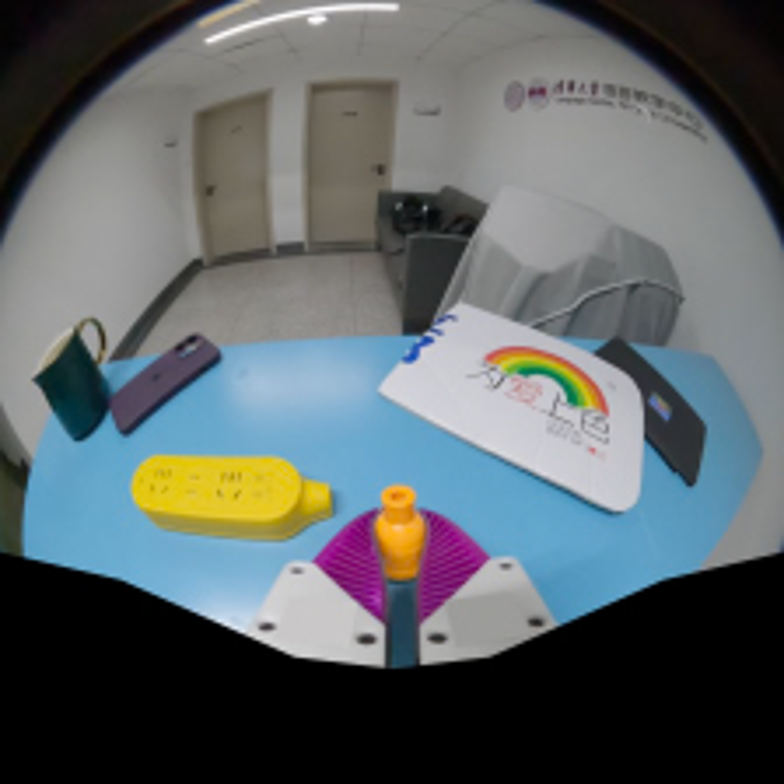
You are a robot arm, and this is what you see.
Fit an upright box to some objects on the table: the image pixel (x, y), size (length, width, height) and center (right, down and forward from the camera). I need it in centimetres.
1. yellow power strip: [243, 498]; [16.8, 5.4, 3.4]; [-12.6, 8.1, 19.1] cm

